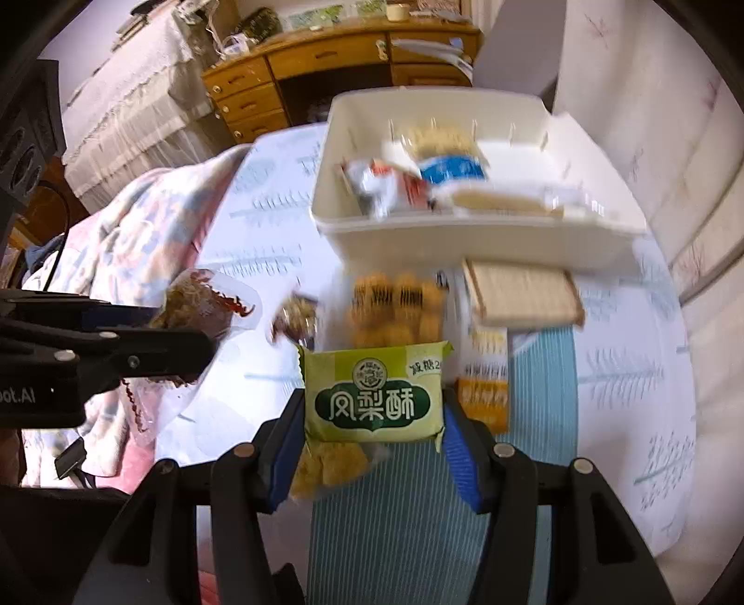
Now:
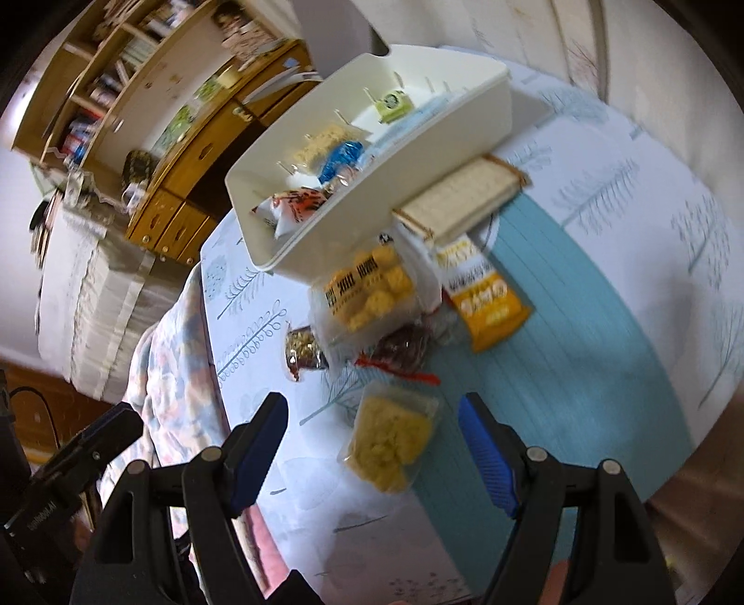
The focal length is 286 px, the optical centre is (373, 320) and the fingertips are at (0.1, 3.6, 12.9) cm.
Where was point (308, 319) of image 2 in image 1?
[319, 293]
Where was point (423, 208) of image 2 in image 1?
[492, 280]
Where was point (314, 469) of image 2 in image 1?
[230, 422]
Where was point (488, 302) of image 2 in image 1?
[485, 403]
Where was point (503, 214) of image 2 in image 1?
[544, 335]
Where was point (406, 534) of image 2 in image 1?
[282, 531]
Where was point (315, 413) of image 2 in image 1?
[266, 378]
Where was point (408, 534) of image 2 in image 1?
[284, 533]
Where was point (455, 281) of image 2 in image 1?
[472, 366]
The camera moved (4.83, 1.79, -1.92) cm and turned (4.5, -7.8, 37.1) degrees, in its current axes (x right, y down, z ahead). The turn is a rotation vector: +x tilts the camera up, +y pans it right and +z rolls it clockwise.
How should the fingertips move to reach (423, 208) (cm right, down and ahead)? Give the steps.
Same point in image 1: (492, 280)
Lens distortion: small
Corrected for the turn = (492, 280) rotated by (-4.5, 7.8, -37.1) degrees = (491, 221)
Disparity in x = 491 − 423 = 68 px
Pixels from centre = 491 − 373 = 118 px
Depth = (focal length × move right − pixels from centre × move ahead) ÷ disparity = (286 × 4.83 − 118 × (-1.92)) ÷ 68 = (1381.38 − (-226.56)) ÷ 68 = 1607.94 ÷ 68 = 23.6 cm
Right of the camera ≈ 4.5 cm
Down from the camera ≈ -9.9 cm
Offset = (right, down, depth) − fingertips = (4.5, -9.9, 23.6) − (0.1, 3.6, 12.9) = (4.4, -13.5, 10.7) cm
Would the fingertips close on that exact spot? no
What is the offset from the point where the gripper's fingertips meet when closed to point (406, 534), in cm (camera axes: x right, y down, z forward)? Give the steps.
Same point in image 1: (282, 531)
Lens distortion: too large to triangulate
Estimated depth ≈ 19.9 cm
Right of the camera ≈ 2.9 cm
Down from the camera ≈ 18.8 cm
Offset = (right, down, depth) − fingertips = (2.9, 18.8, 19.9) − (0.1, 3.6, 12.9) = (2.8, 15.2, 7.0) cm
Would the fingertips close on that exact spot? no
